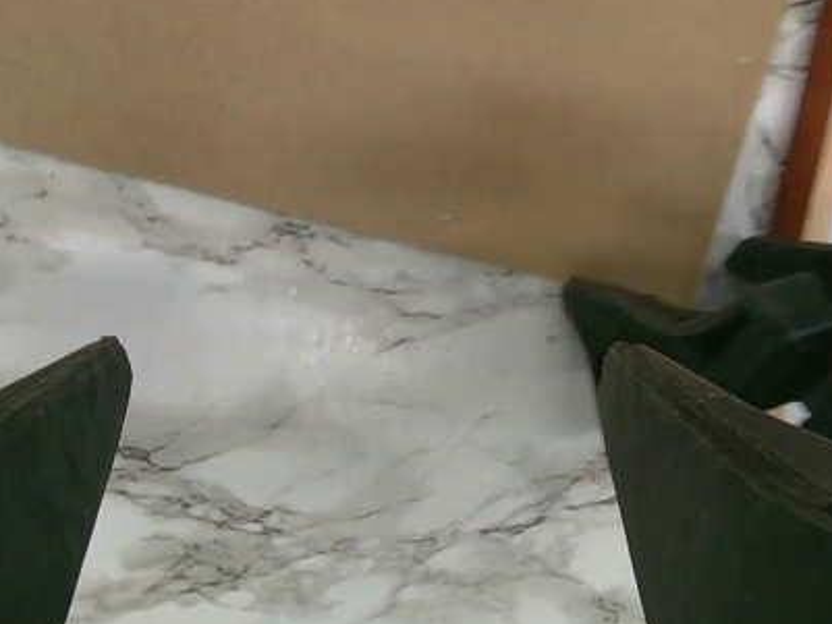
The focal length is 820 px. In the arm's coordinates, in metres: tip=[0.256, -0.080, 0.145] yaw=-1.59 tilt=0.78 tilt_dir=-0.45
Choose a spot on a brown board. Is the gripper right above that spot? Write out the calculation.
Brown board: pixel (434, 3)
Going straight down, the gripper lands at: (230, 251)
Offset right in the picture ≈ 0.072 m
Offset up in the picture ≈ 0.082 m
Picture right, in the arm's axes = (cos(yaw), sin(yaw)) = (cos(-1.59), sin(-1.59)) = (-0.019, -1.000)
Picture up, in the arm's axes = (-sin(yaw), cos(yaw)) = (1.000, -0.019)
Move = offset right * picture right + offset up * picture up = 0.072 * (-0.019, -1.000) + 0.082 * (1.000, -0.019) = (0.081, -0.074) m
Target = tip + move = (0.256, -0.080) + (0.081, -0.074) = (0.337, -0.154) m
Length of the move = sqrt(0.081^2 + (-0.074)^2) = 0.110 m
Lined up (within 0.02 m)? 0.110 >= 0.02, so no
